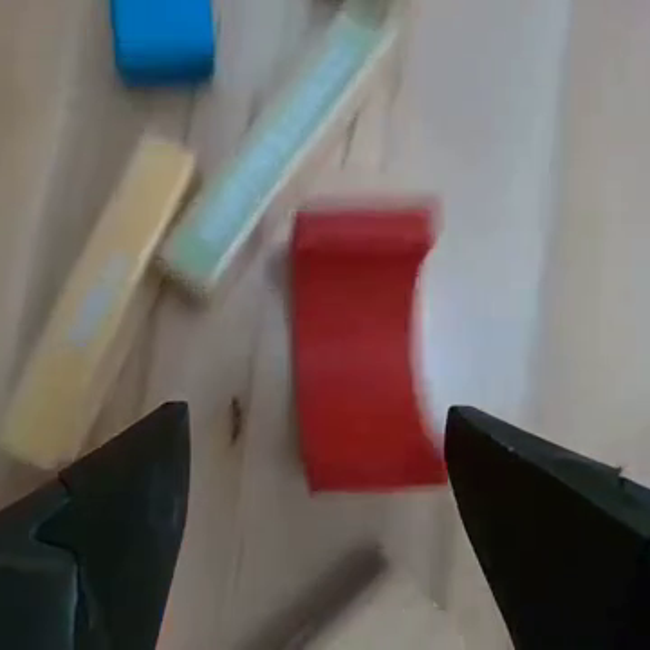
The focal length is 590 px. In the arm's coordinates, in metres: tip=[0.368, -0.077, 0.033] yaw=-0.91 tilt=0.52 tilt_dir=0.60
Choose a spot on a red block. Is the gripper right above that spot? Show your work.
Red block: pixel (360, 343)
Going straight down, the gripper lands at: (311, 427)
Offset right in the image ~ 0.011 m
Offset up in the image ~ 0.019 m
Image right, in the arm's axes = (cos(yaw), sin(yaw)) = (cos(-0.91), sin(-0.91)) = (0.614, -0.790)
Image up, in the arm's axes = (-sin(yaw), cos(yaw)) = (0.790, 0.614)
Move = offset right * image right + offset up * image up = 0.011 * (0.614, -0.790) + 0.019 * (0.790, 0.614) = (0.022, 0.003) m
New position = tip + move = (0.368, -0.077) + (0.022, 0.003) = (0.390, -0.074) m
Distance to move = sqrt(0.022**2 + 0.003**2) = 0.022 m
Lined up (within 0.02 m)? 0.022 >= 0.02, so no
